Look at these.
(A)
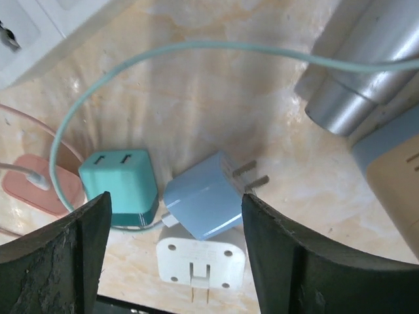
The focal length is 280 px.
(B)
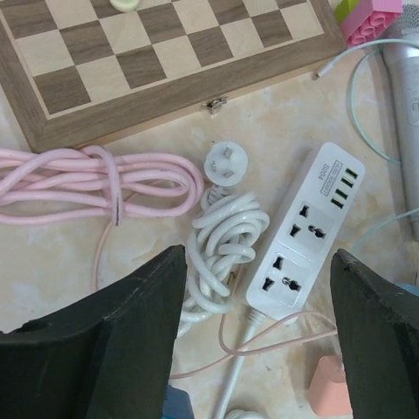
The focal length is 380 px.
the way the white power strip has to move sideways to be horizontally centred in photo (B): left.
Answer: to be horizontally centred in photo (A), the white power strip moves right.
